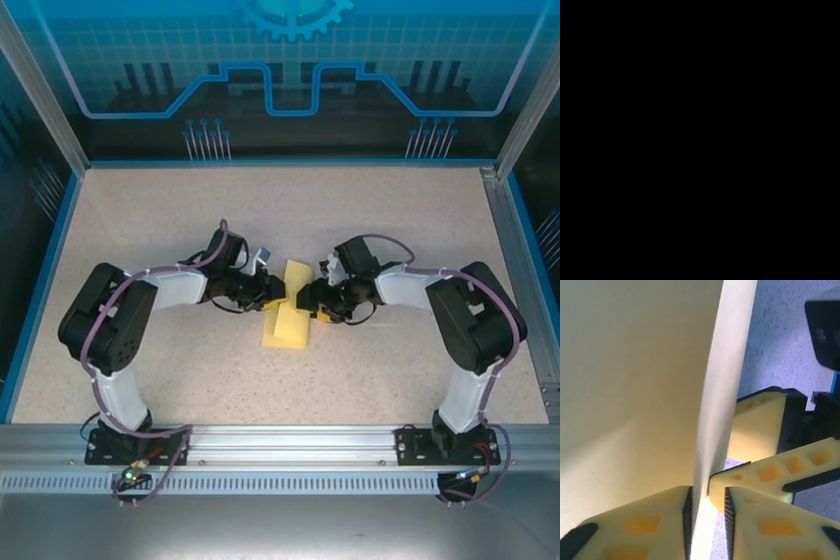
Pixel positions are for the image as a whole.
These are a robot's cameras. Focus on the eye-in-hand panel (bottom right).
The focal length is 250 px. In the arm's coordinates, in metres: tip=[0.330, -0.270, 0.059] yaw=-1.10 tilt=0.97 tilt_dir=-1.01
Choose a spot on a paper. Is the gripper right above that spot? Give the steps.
Paper: pixel (610, 374)
Where the gripper would land: (625, 454)
Error right in the picture ≈ -0.002 m
Error up in the picture ≈ 0.040 m
Picture right, in the arm's axes = (cos(yaw), sin(yaw)) = (cos(-1.10), sin(-1.10)) = (0.454, -0.891)
Picture up, in the arm's axes = (-sin(yaw), cos(yaw)) = (0.891, 0.454)
Move = error right * picture right + error up * picture up = -0.002 * (0.454, -0.891) + 0.040 * (0.891, 0.454) = (0.035, 0.020) m
New position = tip + move = (0.330, -0.270) + (0.035, 0.020) = (0.365, -0.250) m
Distance to move = sqrt(0.035^2 + 0.020^2) = 0.040 m
Lined up (within 0.02 m)? 0.040 >= 0.02, so no
